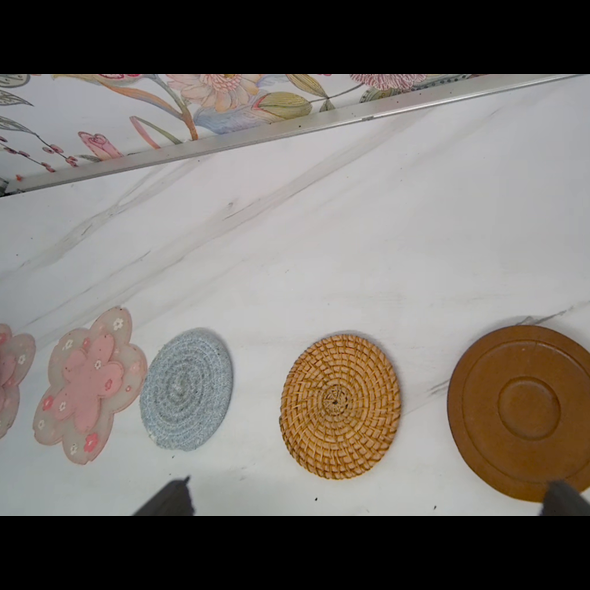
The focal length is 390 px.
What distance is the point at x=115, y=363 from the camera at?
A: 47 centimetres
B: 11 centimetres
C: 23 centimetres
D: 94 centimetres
A
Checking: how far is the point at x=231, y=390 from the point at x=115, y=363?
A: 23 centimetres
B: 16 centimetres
B
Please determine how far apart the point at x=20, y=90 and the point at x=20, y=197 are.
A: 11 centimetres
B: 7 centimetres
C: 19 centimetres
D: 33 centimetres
C
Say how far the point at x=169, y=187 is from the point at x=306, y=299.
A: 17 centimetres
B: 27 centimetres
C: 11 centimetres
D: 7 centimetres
B
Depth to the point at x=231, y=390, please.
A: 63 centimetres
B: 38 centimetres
B
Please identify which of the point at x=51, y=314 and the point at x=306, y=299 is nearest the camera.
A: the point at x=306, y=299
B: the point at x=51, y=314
A
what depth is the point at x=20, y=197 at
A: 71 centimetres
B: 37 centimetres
A
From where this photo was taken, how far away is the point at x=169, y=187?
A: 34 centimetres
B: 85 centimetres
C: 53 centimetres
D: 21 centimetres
C
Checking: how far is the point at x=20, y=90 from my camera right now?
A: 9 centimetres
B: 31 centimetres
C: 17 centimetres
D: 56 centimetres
D
